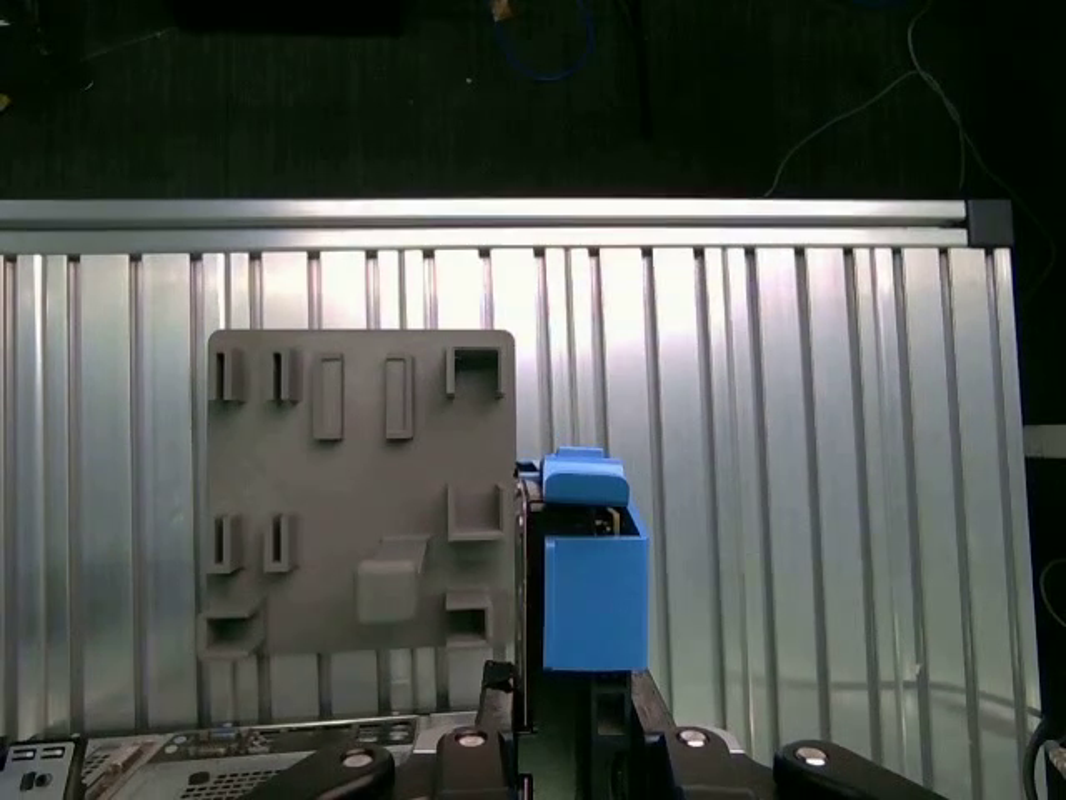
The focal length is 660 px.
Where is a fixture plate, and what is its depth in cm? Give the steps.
Location: (358, 490)
Opposite edges: (357, 330), (357, 650)
Size in the image = 650 - 330 = 320 px
Real size ≈ 21.6 cm
Distance from the camera = focal length * real size / size in the image = 660 * 21.6 / 320 = 44.6 cm
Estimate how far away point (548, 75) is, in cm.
130.6
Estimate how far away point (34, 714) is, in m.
0.424
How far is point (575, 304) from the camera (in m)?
0.477
